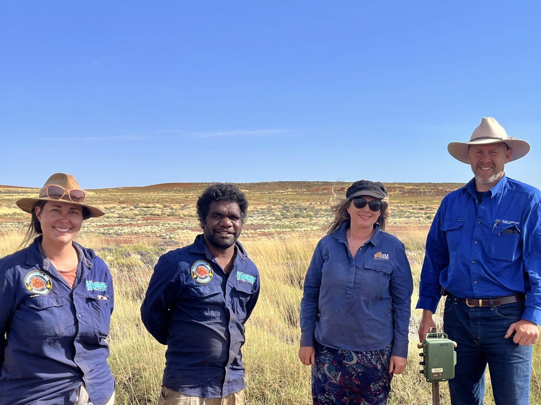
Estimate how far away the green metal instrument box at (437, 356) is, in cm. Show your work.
Edge pixels: (436, 332), (436, 381)
Real size: about 29.0 cm
Apparent size = 381 - 332 = 49 px
Focal length: about 530 px
Distance = focal length * real size / apparent size = 530 * 29.0 / 49 = 313.7 cm
